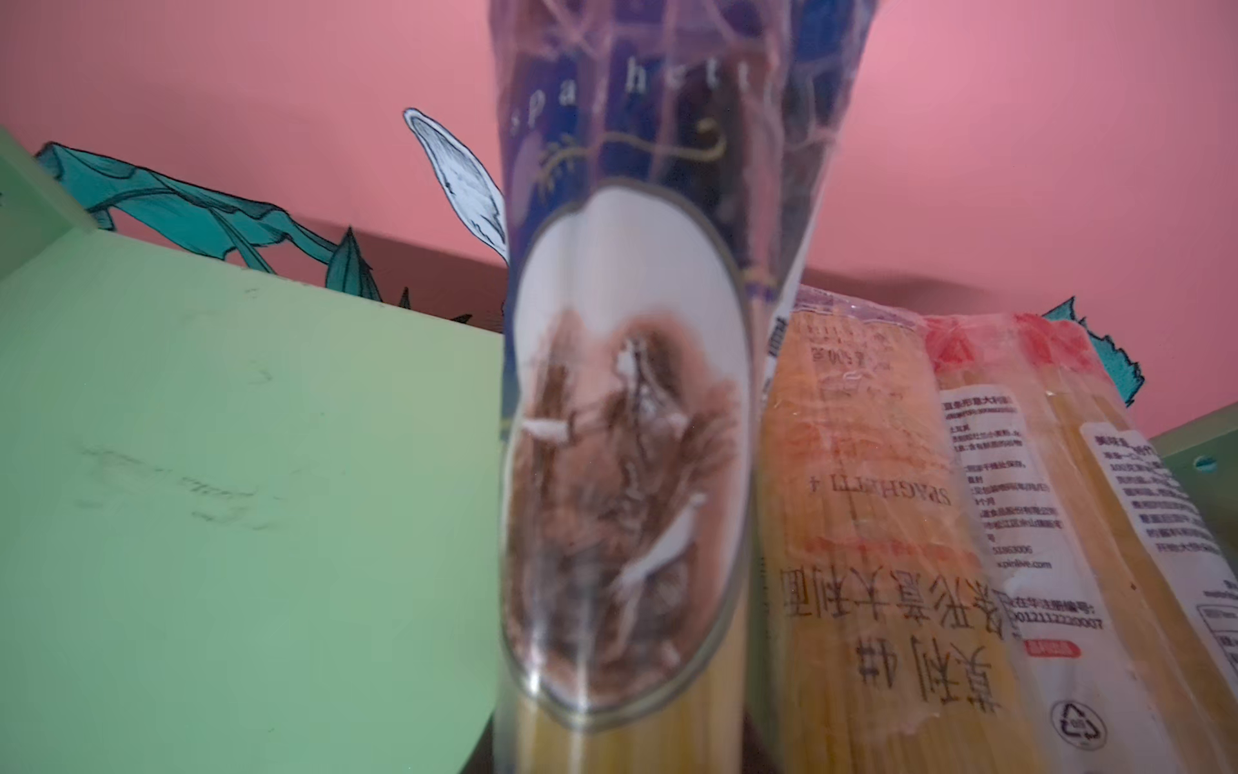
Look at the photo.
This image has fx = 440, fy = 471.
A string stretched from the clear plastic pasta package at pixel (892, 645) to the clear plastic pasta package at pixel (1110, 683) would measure 6.1 cm.
